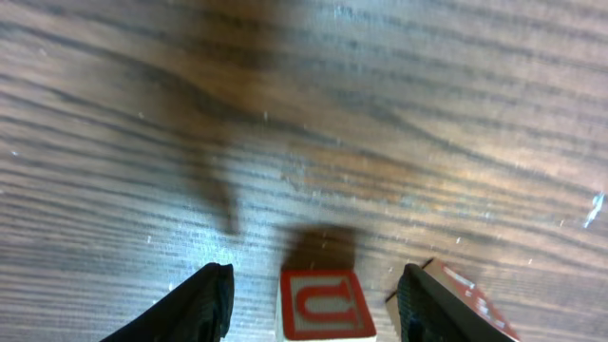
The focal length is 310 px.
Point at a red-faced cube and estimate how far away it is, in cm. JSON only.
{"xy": [321, 307], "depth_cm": 10.4}
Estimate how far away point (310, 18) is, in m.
0.081
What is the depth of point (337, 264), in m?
0.121
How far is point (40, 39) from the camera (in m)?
0.075
